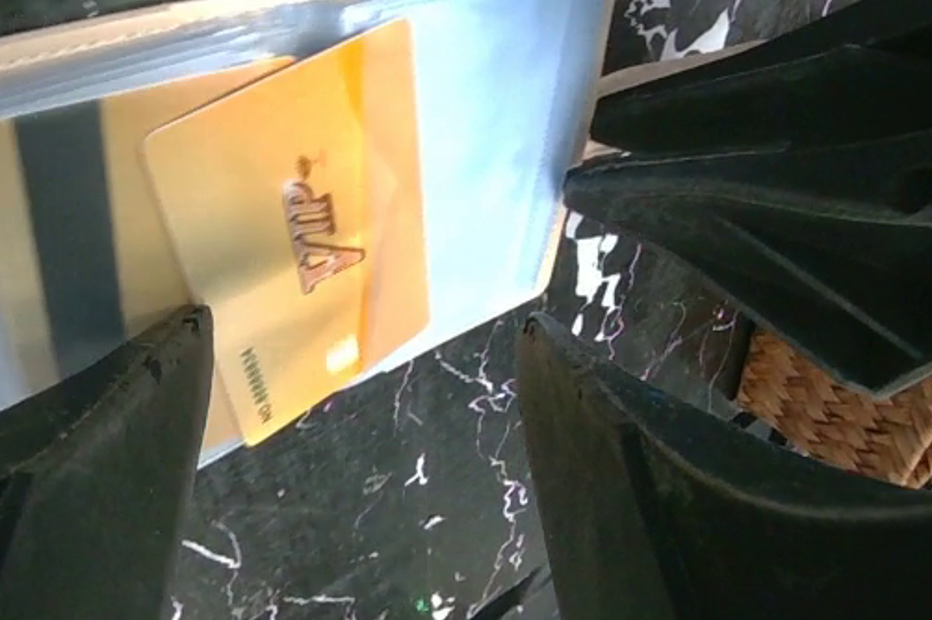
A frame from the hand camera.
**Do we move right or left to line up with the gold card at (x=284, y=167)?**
Left

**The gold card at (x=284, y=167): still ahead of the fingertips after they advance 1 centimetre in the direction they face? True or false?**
True

